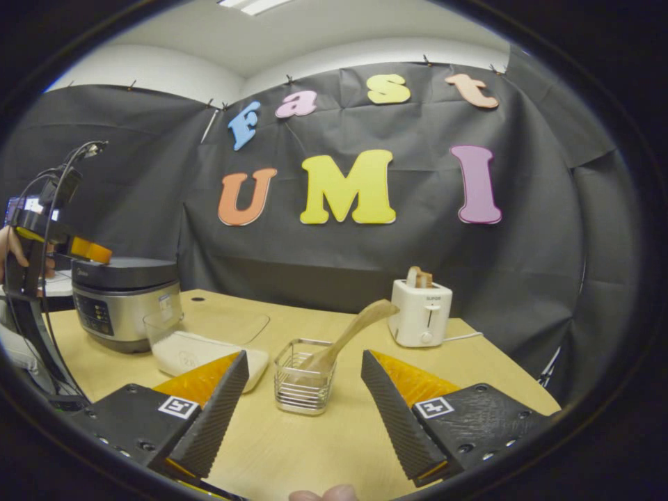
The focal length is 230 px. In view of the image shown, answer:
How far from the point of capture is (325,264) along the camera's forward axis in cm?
80.0

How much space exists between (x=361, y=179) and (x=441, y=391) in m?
0.78

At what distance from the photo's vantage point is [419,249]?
0.69 metres

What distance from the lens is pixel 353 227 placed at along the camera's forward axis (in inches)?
30.46

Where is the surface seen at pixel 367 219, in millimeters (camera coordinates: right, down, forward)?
(111, -118, 753)

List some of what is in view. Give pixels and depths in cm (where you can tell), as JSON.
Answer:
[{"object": "wooden spoon", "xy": [351, 334]}, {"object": "wooden table", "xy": [305, 445]}, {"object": "rice container", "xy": [204, 344]}, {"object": "chopstick holder", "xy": [303, 376], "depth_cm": 23.9}, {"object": "rice cooker", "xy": [125, 302], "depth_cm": 27.3}]

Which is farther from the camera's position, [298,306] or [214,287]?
[214,287]

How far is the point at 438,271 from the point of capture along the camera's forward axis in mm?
675

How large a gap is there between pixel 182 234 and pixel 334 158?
967 millimetres

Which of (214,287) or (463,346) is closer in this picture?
(463,346)

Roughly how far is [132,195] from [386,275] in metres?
1.30

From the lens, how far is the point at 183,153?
1125mm

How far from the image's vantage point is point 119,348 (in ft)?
0.85

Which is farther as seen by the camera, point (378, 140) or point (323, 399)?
point (378, 140)

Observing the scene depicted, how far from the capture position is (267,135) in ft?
3.34

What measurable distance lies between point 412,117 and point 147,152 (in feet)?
4.39

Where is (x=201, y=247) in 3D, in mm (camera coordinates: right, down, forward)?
(-697, -34, 1072)

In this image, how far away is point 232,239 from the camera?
0.99m
